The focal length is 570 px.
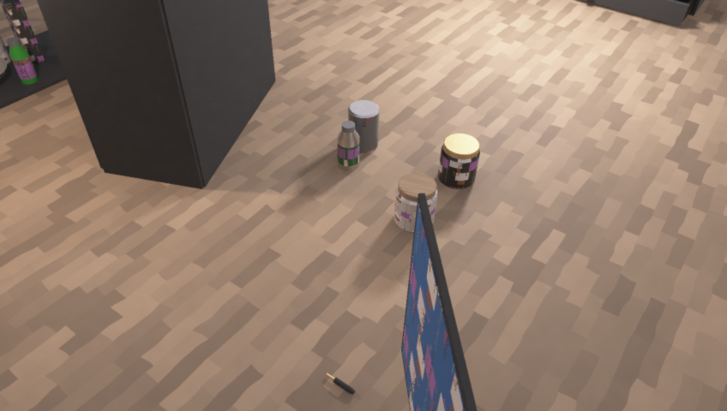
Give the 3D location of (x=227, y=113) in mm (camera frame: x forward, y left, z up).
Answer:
(1342, 320, 217)

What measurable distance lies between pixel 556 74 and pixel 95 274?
134.1 cm

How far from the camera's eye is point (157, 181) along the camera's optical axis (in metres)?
1.299

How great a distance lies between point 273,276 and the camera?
109.9 cm

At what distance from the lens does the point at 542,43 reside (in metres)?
1.832

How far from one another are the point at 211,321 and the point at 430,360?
1.764 ft

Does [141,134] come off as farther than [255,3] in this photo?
No

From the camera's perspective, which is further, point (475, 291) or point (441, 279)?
point (475, 291)

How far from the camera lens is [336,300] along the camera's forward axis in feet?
3.476

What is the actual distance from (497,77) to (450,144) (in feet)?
1.702

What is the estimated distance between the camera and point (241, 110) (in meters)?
1.421

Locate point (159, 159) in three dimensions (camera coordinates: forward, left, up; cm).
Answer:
(125.0, 44.7, 10.1)

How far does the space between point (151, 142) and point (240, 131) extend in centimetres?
26.5

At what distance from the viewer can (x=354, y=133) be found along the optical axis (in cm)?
128.6

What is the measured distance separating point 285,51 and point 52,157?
2.417 ft

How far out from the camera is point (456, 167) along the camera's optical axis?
1.250 meters

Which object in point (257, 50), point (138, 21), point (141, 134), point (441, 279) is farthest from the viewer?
point (257, 50)

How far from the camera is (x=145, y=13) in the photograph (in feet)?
3.316

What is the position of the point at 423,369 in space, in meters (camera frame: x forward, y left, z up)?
(0.658, -0.070, -0.190)

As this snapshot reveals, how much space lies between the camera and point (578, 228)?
1.212 m

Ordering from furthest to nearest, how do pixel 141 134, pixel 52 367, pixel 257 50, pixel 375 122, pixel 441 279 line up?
pixel 257 50
pixel 375 122
pixel 141 134
pixel 52 367
pixel 441 279

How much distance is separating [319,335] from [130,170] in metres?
0.619
